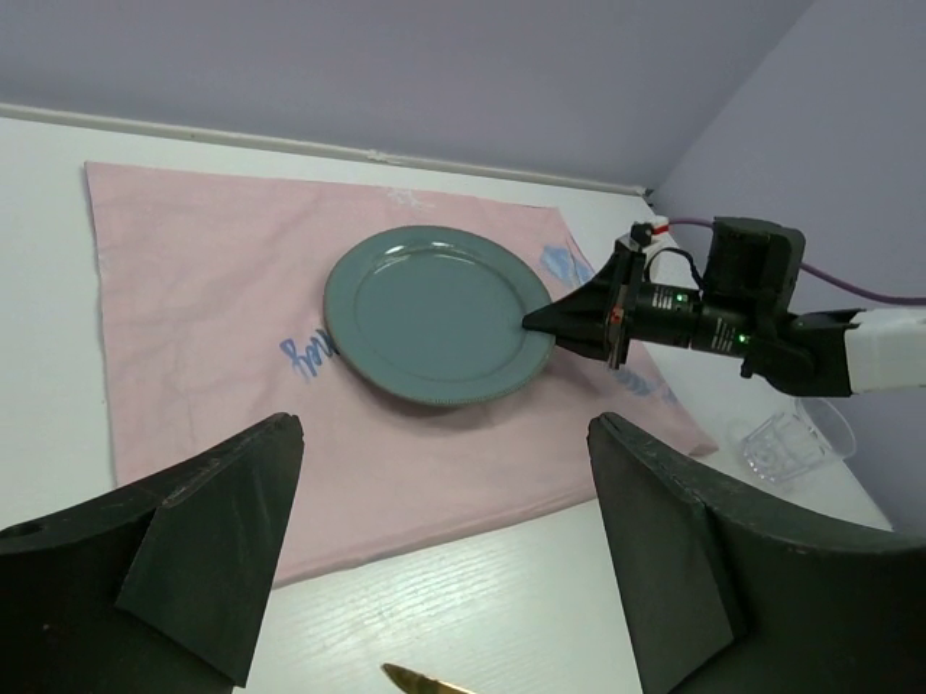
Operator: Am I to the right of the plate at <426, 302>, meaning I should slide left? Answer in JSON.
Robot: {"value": true}
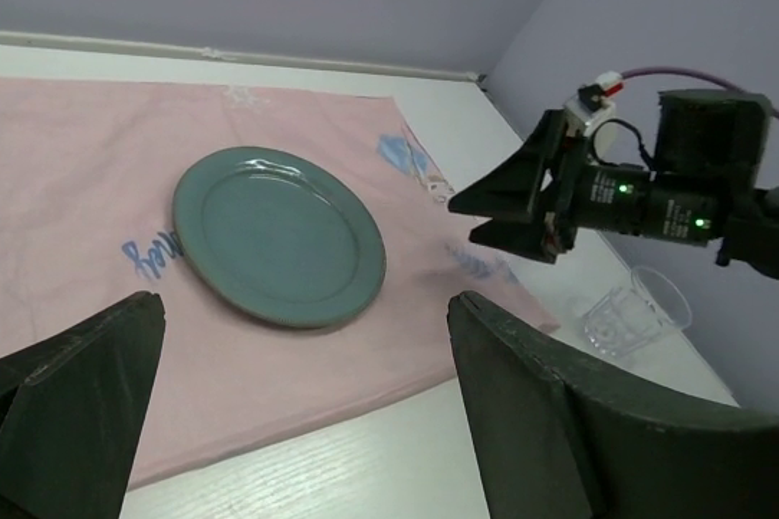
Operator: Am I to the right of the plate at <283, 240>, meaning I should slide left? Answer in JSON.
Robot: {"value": true}
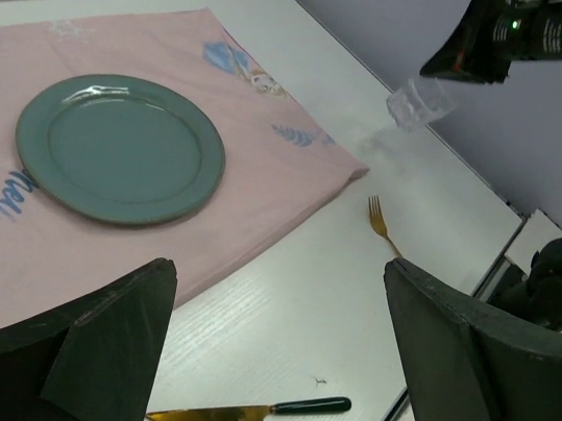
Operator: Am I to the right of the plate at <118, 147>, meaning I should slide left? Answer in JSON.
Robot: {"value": true}
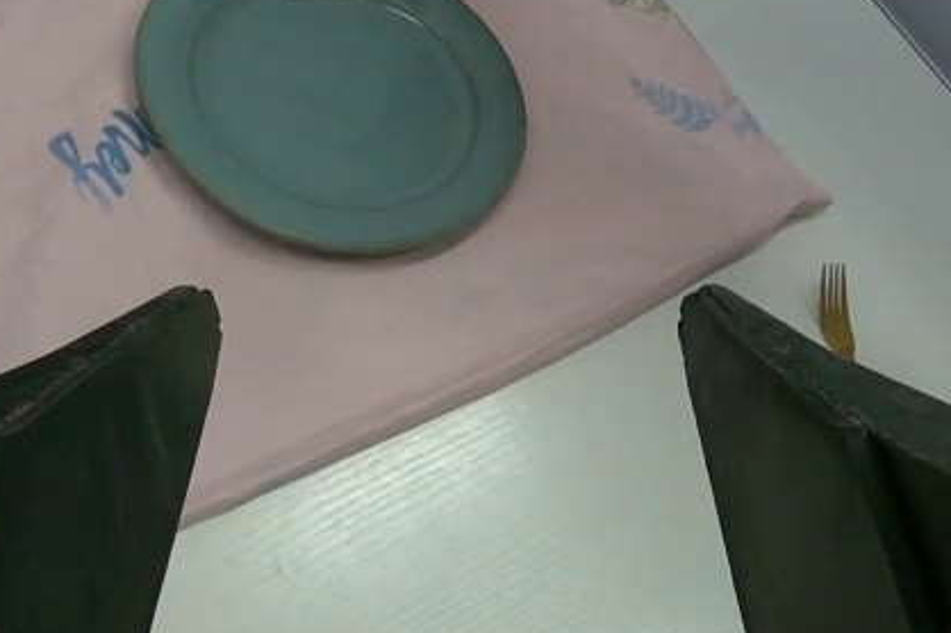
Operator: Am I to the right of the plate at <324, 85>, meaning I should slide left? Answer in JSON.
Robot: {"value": true}
